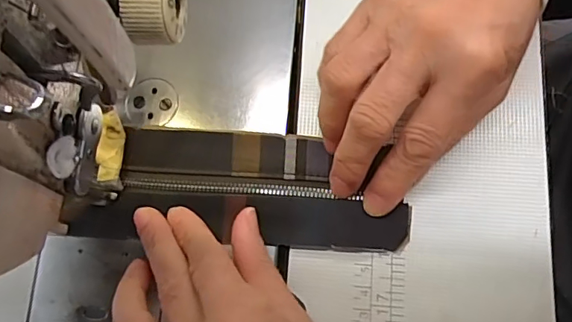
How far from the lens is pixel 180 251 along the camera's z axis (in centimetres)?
21.3

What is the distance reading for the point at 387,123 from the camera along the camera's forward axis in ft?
0.64

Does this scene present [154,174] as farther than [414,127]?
Yes

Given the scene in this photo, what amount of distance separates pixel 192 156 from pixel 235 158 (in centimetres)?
2.1

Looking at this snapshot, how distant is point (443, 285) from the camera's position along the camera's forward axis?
224 millimetres

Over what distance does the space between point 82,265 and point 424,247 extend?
16.3cm

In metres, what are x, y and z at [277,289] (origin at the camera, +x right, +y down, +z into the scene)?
(-0.004, 0.053, 0.203)

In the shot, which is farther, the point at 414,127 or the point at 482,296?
the point at 482,296

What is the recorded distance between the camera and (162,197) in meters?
0.24

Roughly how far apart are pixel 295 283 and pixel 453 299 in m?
0.07

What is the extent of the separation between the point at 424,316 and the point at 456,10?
0.13 meters

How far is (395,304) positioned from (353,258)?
28 millimetres

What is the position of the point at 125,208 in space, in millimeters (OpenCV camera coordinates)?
(-77, 23, 236)

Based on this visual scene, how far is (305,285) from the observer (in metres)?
0.23

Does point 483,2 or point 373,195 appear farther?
point 373,195

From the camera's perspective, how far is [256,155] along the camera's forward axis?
0.24 meters

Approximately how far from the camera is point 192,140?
238 mm

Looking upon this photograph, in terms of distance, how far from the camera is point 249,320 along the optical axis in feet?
0.55

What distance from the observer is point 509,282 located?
221mm

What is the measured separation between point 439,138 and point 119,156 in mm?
145

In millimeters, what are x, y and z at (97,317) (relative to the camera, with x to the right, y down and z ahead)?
(-89, 74, 231)
